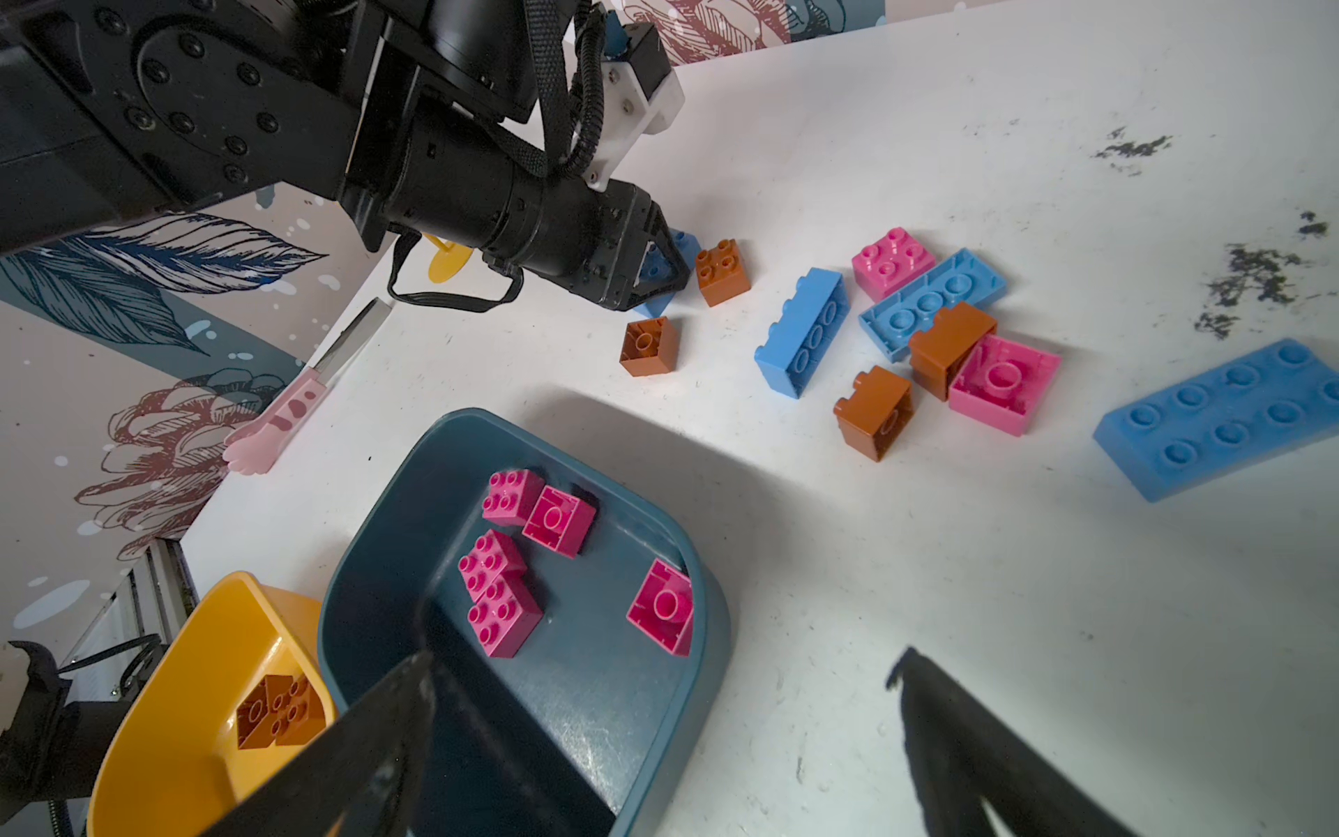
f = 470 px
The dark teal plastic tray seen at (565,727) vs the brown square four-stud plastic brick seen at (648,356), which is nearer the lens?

The dark teal plastic tray

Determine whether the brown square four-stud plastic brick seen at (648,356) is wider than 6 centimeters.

No

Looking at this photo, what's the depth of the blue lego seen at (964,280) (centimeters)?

~25.0 centimeters

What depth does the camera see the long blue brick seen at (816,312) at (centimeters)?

~25.9 centimeters

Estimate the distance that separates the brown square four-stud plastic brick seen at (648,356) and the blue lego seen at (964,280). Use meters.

~0.189 meters

